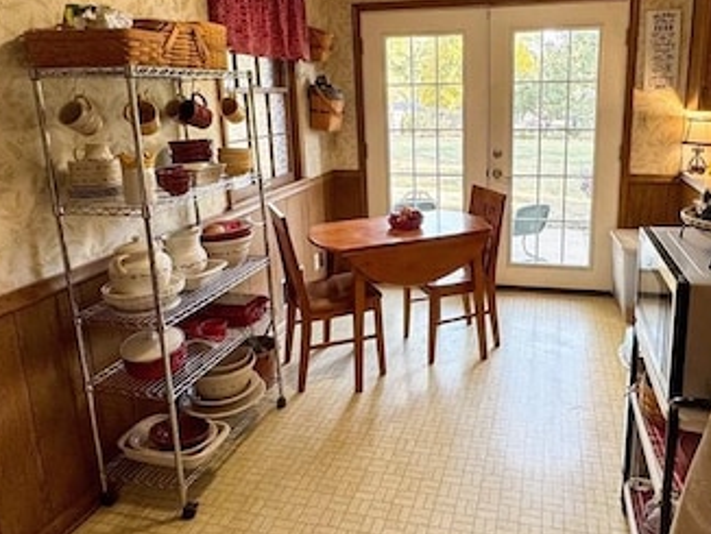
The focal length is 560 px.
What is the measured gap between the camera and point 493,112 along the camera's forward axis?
3.64 metres

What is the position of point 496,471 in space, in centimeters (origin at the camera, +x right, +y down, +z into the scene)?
(57, 79, 224)

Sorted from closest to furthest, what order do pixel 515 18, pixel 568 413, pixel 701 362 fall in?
pixel 701 362, pixel 568 413, pixel 515 18

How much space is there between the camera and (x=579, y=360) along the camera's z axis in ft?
9.87

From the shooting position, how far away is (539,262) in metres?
3.94

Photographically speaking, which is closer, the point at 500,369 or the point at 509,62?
the point at 500,369

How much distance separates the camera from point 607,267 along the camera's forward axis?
3760 mm

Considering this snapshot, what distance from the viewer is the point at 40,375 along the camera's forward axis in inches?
80.0

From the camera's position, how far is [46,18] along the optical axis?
74.5 inches

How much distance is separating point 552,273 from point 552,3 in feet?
6.05

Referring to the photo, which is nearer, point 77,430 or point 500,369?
point 77,430

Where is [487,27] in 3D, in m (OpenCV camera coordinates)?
(0.89, -1.60, 3.50)

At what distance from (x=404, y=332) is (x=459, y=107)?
157 cm

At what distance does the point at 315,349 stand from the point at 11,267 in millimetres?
1528

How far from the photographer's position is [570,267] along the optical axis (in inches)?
152

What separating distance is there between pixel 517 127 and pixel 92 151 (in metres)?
2.66

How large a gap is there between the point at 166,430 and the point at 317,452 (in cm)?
60

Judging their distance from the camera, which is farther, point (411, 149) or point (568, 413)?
point (411, 149)

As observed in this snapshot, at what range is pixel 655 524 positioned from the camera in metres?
1.61

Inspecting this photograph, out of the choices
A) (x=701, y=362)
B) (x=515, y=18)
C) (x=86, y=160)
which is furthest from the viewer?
(x=515, y=18)

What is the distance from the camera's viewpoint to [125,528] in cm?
218

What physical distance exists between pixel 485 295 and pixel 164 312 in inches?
69.5

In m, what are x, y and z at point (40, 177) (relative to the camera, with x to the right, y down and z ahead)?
(-1.00, -0.31, 1.95)
